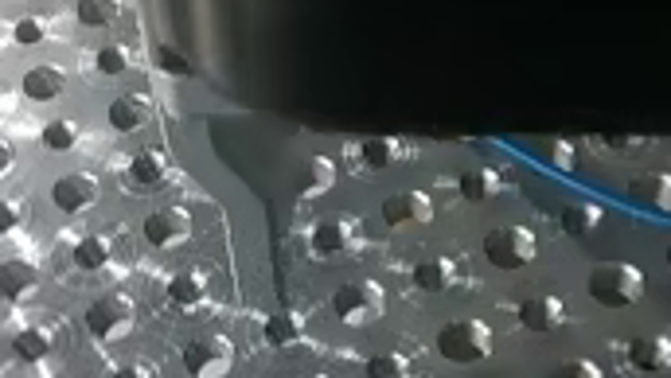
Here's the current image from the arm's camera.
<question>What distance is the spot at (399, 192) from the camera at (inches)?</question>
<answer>Approximately 8.6 inches.</answer>
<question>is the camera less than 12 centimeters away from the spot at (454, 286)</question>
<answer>No.</answer>
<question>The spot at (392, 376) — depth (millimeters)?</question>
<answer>Approximately 200 millimeters.</answer>
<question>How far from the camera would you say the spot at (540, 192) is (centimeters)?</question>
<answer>Approximately 21.4 centimeters.</answer>
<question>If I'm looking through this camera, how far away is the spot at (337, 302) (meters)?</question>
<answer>Approximately 0.208 meters.</answer>
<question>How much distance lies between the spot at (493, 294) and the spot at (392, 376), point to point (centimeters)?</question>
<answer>Approximately 2.3 centimeters.</answer>
